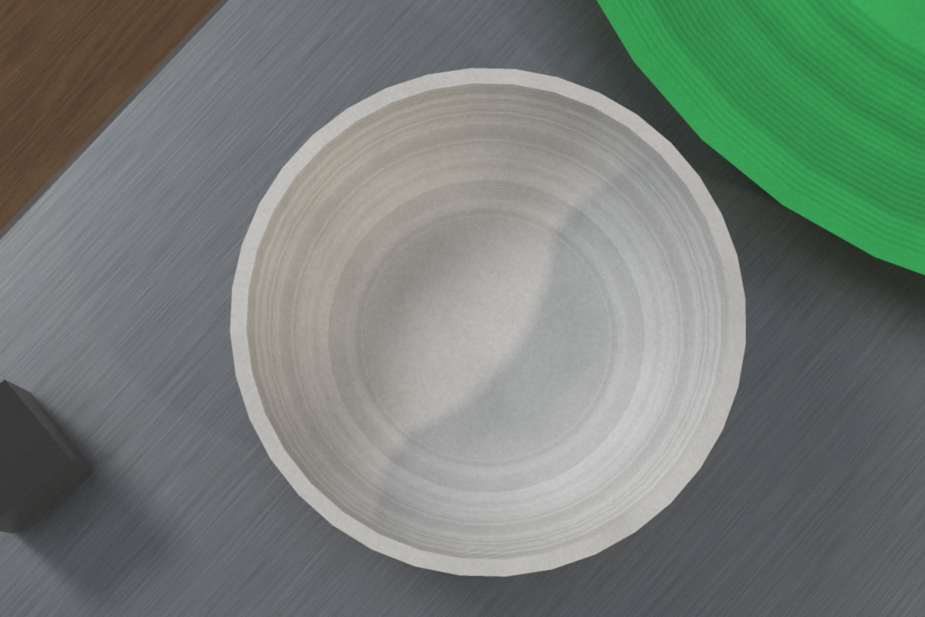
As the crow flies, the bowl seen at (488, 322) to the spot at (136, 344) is 7.0 cm.
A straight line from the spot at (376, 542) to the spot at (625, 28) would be 10.9 cm long.
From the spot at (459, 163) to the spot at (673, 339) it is 5.4 cm.
